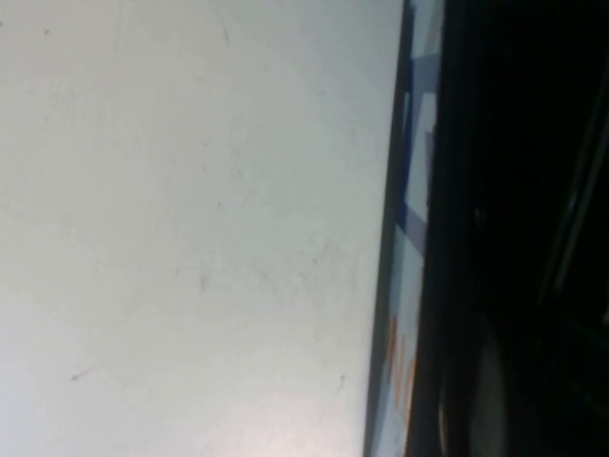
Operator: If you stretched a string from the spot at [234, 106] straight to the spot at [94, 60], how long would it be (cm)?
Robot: 3.4
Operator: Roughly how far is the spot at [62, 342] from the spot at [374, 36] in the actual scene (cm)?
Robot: 11.2
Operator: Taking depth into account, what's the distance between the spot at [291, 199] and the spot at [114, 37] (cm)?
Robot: 5.6
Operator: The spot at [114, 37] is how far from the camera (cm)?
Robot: 13.6
